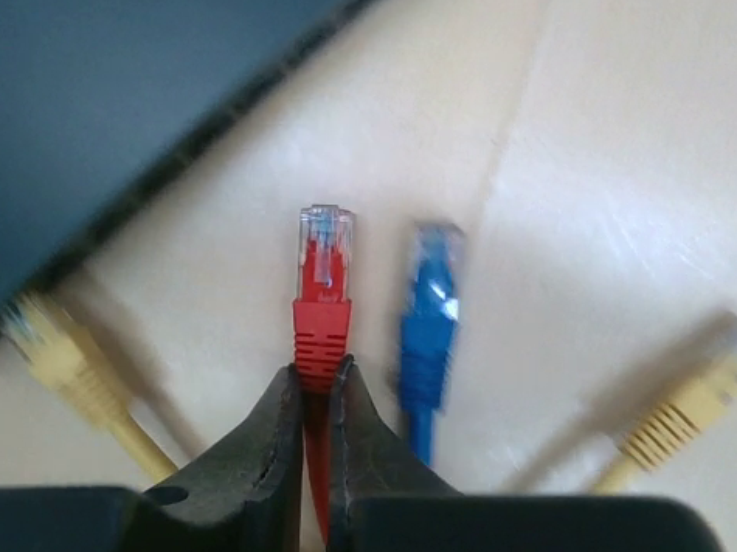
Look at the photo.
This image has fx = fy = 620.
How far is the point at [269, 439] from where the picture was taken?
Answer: About 96 mm
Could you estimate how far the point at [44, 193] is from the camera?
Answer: About 122 mm
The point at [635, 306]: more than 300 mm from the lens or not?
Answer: No
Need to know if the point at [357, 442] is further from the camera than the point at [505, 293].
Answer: No
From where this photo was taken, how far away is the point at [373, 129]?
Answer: About 146 mm
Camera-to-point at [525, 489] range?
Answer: About 154 mm
